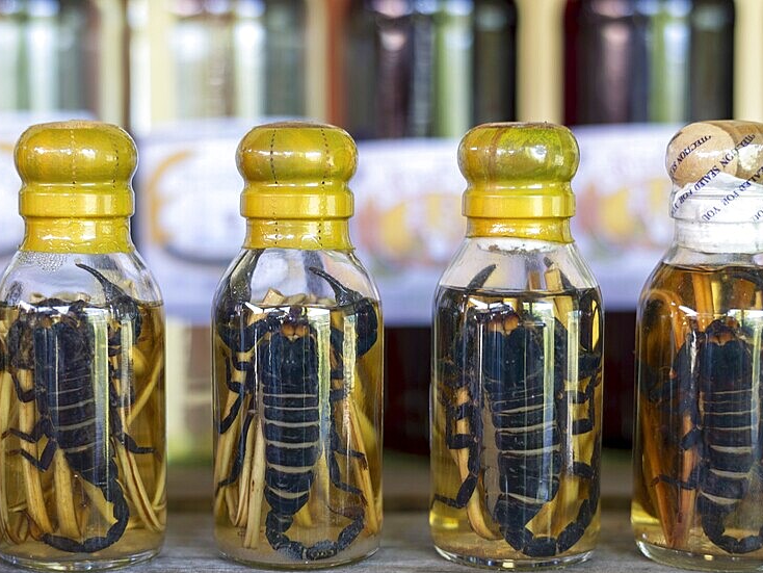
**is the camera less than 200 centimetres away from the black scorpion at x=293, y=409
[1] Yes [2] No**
1

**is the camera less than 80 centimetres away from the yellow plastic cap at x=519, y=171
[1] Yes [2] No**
1

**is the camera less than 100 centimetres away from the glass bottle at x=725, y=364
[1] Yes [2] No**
1

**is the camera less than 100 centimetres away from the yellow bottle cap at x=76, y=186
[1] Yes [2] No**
1

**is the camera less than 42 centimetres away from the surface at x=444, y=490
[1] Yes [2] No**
2

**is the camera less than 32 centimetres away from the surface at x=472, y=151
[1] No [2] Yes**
1

